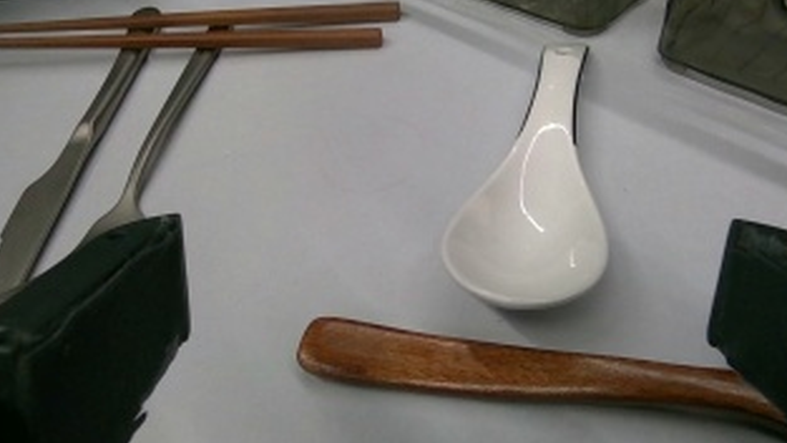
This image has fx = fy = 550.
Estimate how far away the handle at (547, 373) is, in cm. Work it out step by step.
Real size ≈ 1.2 cm
Opposite edges: (544, 399), (551, 349)
Size in the image = sqrt((551 - 544)^2 + (399 - 349)^2) = 50 px
Distance = focal length * real size / size in the image = 550 * 1.2 / 50 = 13.2 cm
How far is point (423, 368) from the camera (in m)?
0.136
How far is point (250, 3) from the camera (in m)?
0.301
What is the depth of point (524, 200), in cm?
15.9
